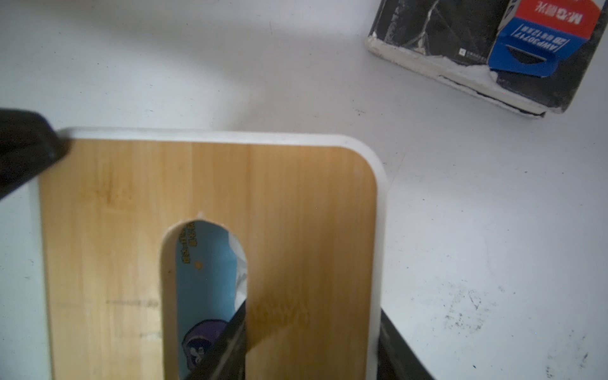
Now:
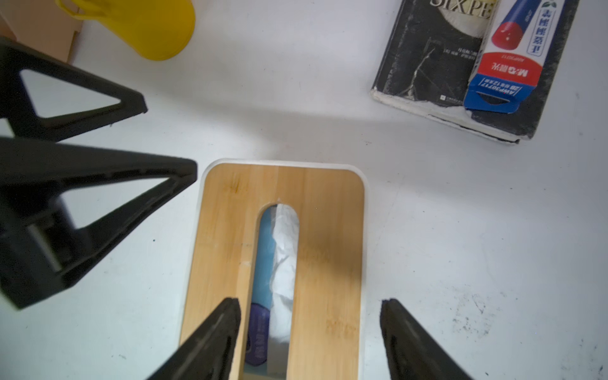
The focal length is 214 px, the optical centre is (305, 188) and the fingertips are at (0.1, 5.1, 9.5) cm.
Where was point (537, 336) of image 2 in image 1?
[529, 329]
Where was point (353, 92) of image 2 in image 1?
[343, 40]
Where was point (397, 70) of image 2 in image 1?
[406, 8]
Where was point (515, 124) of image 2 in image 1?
[547, 92]
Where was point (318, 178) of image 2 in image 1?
[280, 168]
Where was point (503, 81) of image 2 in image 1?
[546, 30]
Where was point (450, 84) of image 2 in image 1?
[473, 33]
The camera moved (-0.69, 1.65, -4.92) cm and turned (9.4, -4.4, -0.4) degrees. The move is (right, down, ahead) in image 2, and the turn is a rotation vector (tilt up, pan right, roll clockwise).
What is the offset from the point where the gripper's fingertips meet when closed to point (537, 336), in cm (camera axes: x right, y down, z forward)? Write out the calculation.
Same point in image 1: (529, 329)
Lens distortion: small
Corrected for the turn = (529, 329) rotated by (-9.4, 4.4, 0.4) degrees = (604, 407)
Disparity in y = 407 - 336 = 71 px
Pixels from centre = 407 - 188 = 219 px
Depth = (focal length * move down - pixels from centre * move ahead) / disparity = (214 * 1.65 - 219 * (-4.92)) / 71 = (353.1 - (-1077.48)) / 71 = 1430.58 / 71 = 20.1 cm
Right of the camera ≈ 21.9 cm
Down from the camera ≈ 13.1 cm
Offset = (right, down, depth) - fingertips = (21.9, 13.1, 20.1) - (0.1, 5.1, 9.5) = (21.8, 8.0, 10.6) cm
Would closing now pinch that exact spot? no
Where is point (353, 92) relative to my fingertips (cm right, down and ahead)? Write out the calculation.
Same point in image 1: (343, 40)
Lens distortion: small
Corrected for the turn = (343, 40) rotated by (-9.4, 4.4, 0.4) degrees = (357, 85)
Disparity in y = 85 - 92 = -7 px, too small to triangulate
Depth by eye ≈ 23.7 cm
Right of the camera ≈ 5.3 cm
Down from the camera ≈ -9.9 cm
Offset = (right, down, depth) - fingertips = (5.3, -9.9, 23.7) - (0.1, 5.1, 9.5) = (5.2, -15.0, 14.2) cm
Would closing now pinch that exact spot? no
